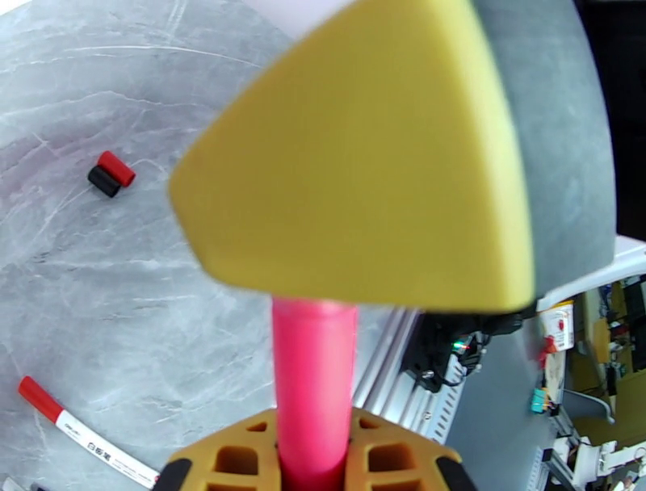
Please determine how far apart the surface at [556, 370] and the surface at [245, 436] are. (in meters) Around 0.787 meters, point to point.
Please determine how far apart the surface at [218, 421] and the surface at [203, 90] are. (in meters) Around 0.347 meters, point to point.
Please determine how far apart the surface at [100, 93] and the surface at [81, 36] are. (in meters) Around 0.128 meters, point to point.
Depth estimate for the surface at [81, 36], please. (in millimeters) The depth is 270 millimeters.
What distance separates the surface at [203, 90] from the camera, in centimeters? 34.8 centimeters, roughly.
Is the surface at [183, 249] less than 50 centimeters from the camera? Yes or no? yes
